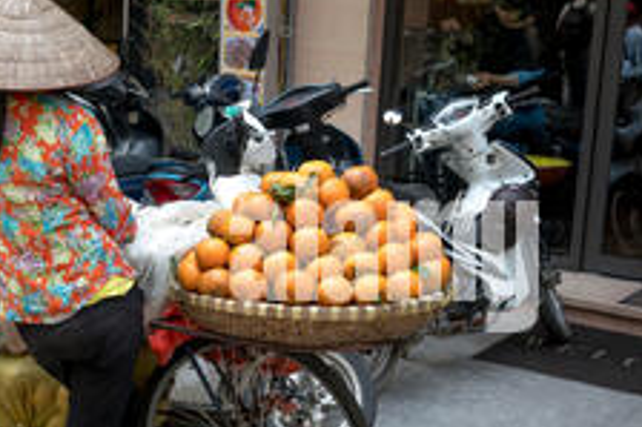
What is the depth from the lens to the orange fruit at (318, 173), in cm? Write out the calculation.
Opposite edges: (299, 166), (334, 175)
True size parallel to the image plane ≈ 12.0 cm
Apparent size = √((334 - 299)² + (175 - 166)²) = 36 px
Focal length ≈ 1210 px
Depth = focal length · true size / apparent size = 1210 · 12.0 / 36 = 403.3 cm
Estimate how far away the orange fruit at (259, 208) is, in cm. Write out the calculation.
Opposite edges: (235, 198), (280, 216)
True size parallel to the image plane ≈ 15.1 cm
Apparent size = √((280 - 235)² + (216 - 198)²) = 48 px
Depth = focal length · true size / apparent size = 1210 · 15.1 / 48 = 380.6 cm
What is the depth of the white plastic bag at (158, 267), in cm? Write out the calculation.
Opposite edges: (203, 201), (148, 322)
True size parallel to the image plane ≈ 39.7 cm
Apparent size = √((203 - 148)² + (322 - 201)²) = 133 px
Depth = focal length · true size / apparent size = 1210 · 39.7 / 133 = 361.2 cm
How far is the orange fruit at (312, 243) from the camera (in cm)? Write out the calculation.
Opposite edges: (290, 245), (329, 245)
True size parallel to the image plane ≈ 11.7 cm
Apparent size = 329 - 290 = 39 px
Depth = focal length · true size / apparent size = 1210 · 11.7 / 39 = 363.0 cm
